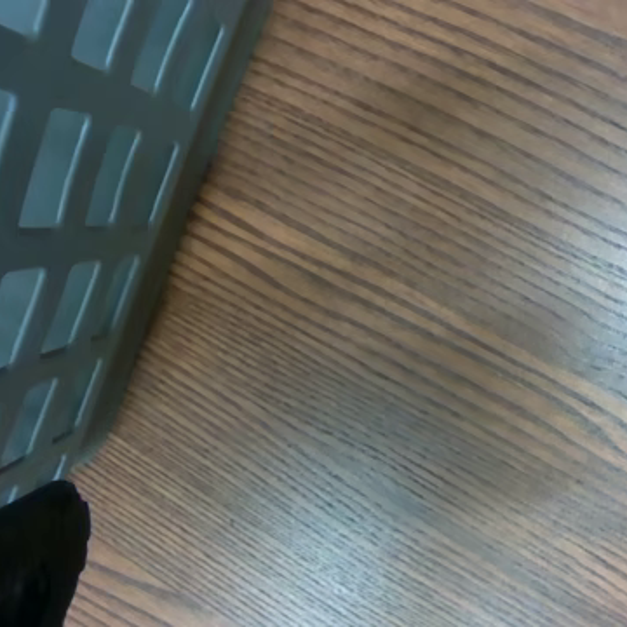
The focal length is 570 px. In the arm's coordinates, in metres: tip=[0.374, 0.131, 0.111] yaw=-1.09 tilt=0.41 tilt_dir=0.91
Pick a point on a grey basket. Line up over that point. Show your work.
Grey basket: at (26, 112)
Spot straight below the gripper: (441, 379)
Offset right in the image ≈ -0.083 m
Offset up in the image ≈ 0.074 m
Image right, in the arm's axes = (cos(yaw), sin(yaw)) = (cos(-1.09), sin(-1.09)) = (0.462, -0.887)
Image up, in the arm's axes = (-sin(yaw), cos(yaw)) = (0.887, 0.462)
Move = offset right × image right + offset up × image up = -0.083 × (0.462, -0.887) + 0.074 × (0.887, 0.462) = (0.027, 0.108) m
New position = tip + move = (0.374, 0.131) + (0.027, 0.108) = (0.401, 0.239) m
Length of the move = √(0.027² + 0.108²) = 0.111 m
Lined up already (within 0.02 m)? 0.111 ≥ 0.02, so no
